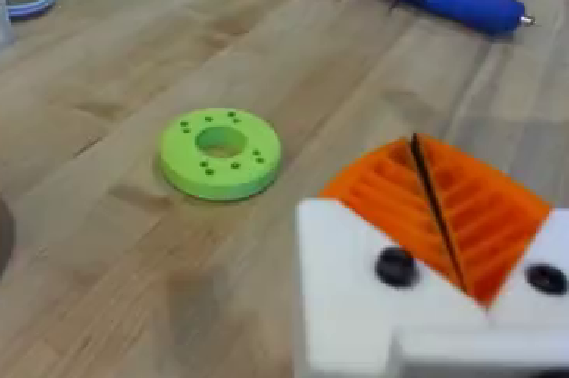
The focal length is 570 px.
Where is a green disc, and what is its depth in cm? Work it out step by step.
Position in the image: (219, 149)
Endpoints: (160, 154), (280, 154)
Apparent size = 280 − 160 = 120 px
True size ≈ 8.6 cm
Distance from the camera = focal length × true size / apparent size = 570 × 8.6 / 120 = 40.9 cm
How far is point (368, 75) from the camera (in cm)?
54.3
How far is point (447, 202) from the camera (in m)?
0.13
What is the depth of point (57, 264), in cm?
34.2
